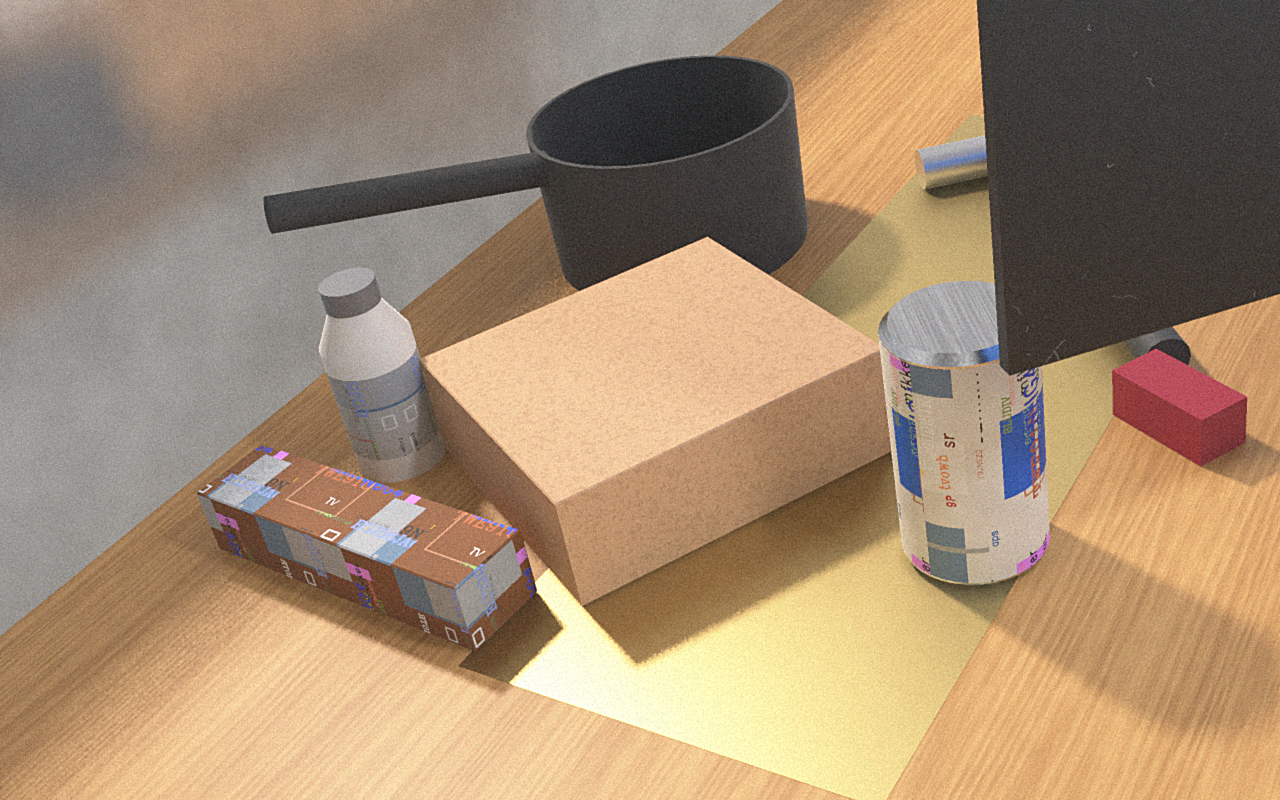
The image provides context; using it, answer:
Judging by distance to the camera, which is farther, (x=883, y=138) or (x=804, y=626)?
(x=883, y=138)

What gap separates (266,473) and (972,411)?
0.369 metres

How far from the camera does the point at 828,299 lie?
90.2cm

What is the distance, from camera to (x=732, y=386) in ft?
2.388

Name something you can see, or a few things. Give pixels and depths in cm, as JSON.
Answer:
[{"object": "pot", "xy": [632, 200], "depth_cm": 89.3}, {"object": "box", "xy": [371, 544], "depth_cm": 71.2}]

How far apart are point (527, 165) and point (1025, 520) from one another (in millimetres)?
404

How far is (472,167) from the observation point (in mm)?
906

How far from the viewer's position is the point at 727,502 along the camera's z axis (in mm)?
723

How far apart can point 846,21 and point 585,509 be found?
73.7 centimetres

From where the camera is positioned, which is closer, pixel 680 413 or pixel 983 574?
pixel 983 574

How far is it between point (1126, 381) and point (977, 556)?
143mm

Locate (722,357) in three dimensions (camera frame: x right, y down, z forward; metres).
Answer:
(0.041, -0.021, 0.752)

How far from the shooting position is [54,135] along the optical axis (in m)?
0.957

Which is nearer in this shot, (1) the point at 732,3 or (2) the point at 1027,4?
(2) the point at 1027,4

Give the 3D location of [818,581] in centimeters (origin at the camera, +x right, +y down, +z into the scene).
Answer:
(8.2, 8.3, 69.1)

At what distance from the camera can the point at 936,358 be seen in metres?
0.607

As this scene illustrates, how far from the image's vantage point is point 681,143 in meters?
1.047

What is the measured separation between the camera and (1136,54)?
52.4 cm
